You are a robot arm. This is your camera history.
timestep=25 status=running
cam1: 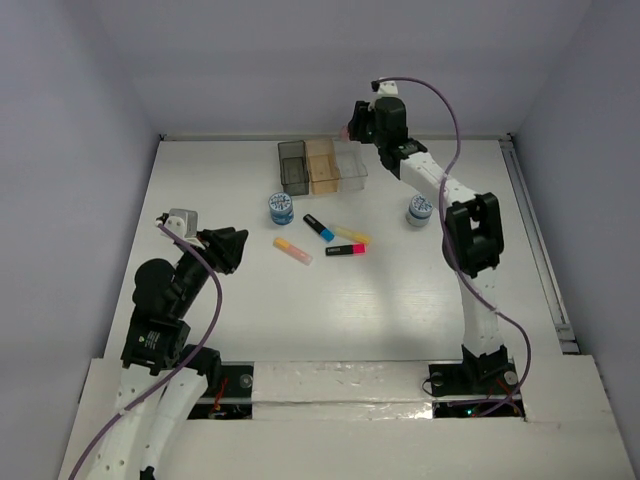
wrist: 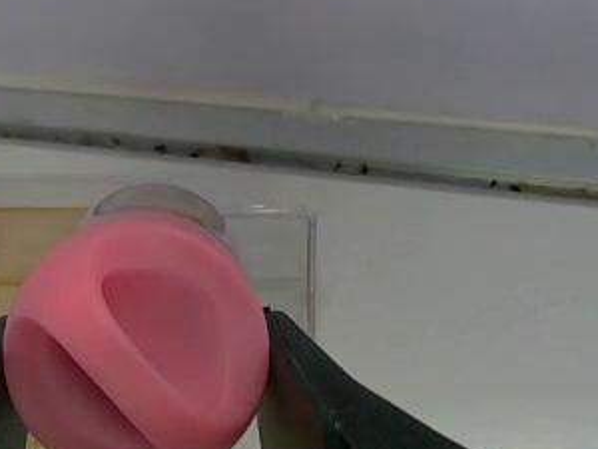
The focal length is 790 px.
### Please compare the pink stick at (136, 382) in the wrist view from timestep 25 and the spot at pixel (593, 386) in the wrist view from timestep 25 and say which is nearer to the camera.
The pink stick at (136, 382) in the wrist view from timestep 25

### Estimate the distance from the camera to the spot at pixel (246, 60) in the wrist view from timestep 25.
362 millimetres

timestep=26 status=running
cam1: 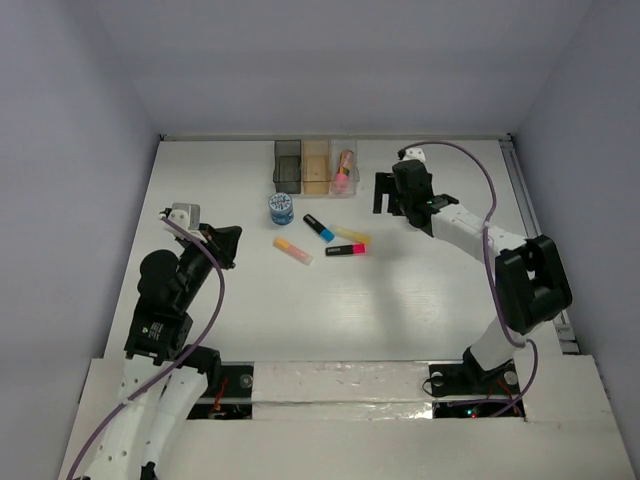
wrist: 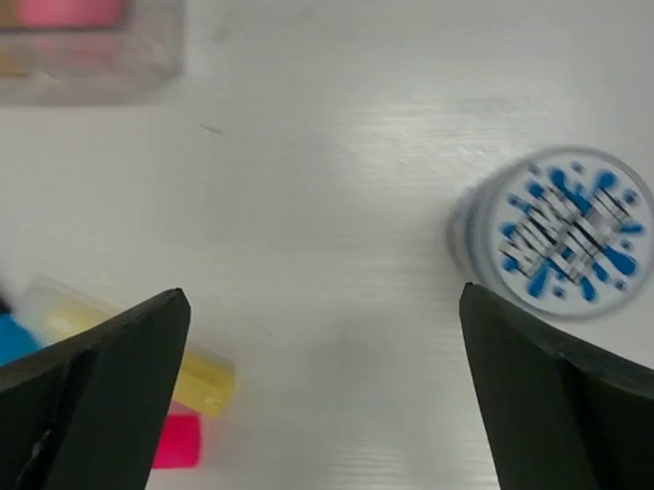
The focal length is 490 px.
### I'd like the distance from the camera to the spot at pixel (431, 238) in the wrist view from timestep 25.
347 millimetres

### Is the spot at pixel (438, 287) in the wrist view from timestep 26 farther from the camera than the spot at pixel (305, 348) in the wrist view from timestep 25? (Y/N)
Y

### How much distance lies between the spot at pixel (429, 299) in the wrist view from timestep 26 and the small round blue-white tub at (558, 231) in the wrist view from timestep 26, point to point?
85 millimetres

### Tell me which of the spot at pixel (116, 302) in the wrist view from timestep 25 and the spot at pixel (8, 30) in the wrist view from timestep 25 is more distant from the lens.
The spot at pixel (8, 30) in the wrist view from timestep 25

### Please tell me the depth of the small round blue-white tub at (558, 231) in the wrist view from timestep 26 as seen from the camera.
175 millimetres

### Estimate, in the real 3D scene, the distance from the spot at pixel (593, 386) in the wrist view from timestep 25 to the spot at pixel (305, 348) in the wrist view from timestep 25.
227 millimetres

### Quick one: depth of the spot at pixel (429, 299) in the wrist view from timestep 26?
247 millimetres

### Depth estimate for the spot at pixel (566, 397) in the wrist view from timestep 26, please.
82 millimetres

